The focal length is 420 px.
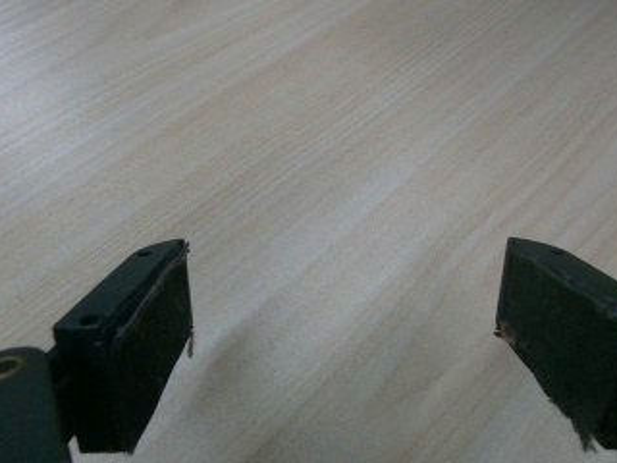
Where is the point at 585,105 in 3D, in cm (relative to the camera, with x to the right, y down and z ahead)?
(11.3, -5.1, 16.8)

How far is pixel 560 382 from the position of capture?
0.076 meters

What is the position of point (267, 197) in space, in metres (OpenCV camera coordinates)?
(-0.014, -0.012, 0.145)

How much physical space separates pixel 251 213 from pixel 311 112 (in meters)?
0.052

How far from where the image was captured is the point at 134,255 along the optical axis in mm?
86

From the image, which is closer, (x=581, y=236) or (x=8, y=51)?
(x=581, y=236)

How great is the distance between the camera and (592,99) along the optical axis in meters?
0.170

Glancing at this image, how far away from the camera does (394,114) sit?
0.165 meters

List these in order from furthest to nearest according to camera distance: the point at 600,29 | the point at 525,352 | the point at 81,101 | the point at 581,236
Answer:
the point at 600,29
the point at 81,101
the point at 581,236
the point at 525,352

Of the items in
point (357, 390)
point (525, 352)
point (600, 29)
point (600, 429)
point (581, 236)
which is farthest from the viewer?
point (600, 29)

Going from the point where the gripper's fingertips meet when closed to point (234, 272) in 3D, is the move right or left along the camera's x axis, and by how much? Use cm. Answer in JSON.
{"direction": "left", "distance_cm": 3.4}

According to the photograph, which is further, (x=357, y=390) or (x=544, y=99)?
(x=544, y=99)

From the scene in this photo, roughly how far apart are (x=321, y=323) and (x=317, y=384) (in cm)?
1.7

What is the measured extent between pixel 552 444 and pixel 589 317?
58 millimetres

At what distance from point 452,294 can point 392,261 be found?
0.020 metres

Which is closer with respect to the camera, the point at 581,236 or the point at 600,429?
the point at 600,429

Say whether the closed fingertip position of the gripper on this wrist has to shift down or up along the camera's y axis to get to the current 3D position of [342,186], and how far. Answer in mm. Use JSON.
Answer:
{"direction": "up", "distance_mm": 23}

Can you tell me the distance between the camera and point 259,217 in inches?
5.56

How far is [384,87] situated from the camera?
17.3cm

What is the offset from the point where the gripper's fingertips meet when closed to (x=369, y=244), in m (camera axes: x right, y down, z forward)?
(0.009, -0.003, 0.022)

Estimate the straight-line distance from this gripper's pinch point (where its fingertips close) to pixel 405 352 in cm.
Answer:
3.2

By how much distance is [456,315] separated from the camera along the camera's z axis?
0.124m

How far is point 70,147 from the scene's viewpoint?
0.513 ft

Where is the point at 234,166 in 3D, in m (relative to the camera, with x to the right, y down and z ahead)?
(-0.027, -0.023, 0.152)

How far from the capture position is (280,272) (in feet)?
0.429

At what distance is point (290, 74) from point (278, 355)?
0.118 meters

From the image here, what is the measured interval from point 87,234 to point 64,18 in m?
0.125
